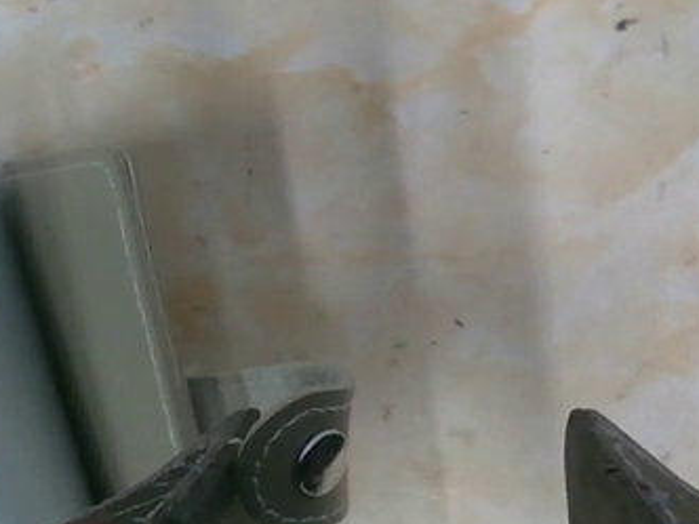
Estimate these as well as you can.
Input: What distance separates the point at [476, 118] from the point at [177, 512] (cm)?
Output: 11.4 centimetres
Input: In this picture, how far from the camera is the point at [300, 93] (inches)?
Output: 7.7 inches
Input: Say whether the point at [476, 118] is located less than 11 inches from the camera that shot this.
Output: yes
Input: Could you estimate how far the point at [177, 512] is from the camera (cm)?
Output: 9.9 centimetres
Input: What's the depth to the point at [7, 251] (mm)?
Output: 195 millimetres
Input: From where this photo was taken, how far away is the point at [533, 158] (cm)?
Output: 18.6 centimetres
